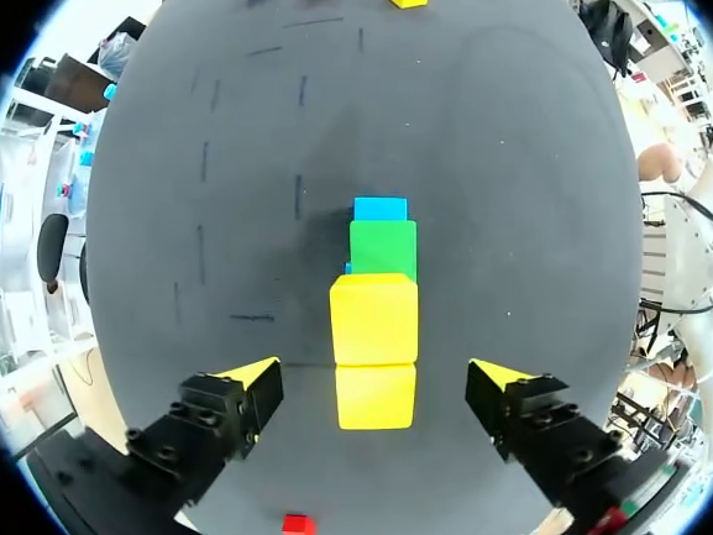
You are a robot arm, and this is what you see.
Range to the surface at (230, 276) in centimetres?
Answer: I'd estimate 18.2 centimetres.
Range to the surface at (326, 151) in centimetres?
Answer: I'd estimate 17.2 centimetres.
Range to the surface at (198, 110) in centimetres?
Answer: I'd estimate 17.3 centimetres.
